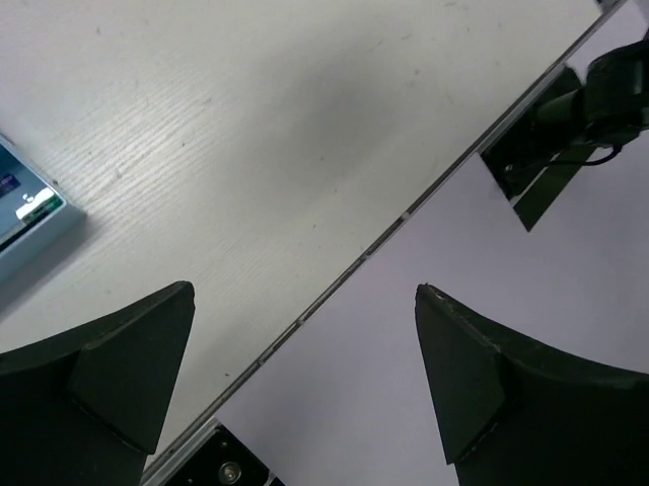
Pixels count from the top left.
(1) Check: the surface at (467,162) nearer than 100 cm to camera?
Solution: Yes.
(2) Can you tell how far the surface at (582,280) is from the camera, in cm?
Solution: Approx. 53.4 cm.
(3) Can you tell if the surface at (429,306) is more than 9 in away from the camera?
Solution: No.
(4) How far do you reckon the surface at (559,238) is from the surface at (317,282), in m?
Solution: Approx. 0.344 m.
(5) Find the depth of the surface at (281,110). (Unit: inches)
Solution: Approx. 15.3 in.
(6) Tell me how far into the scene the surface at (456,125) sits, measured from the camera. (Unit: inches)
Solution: Approx. 18.3 in.
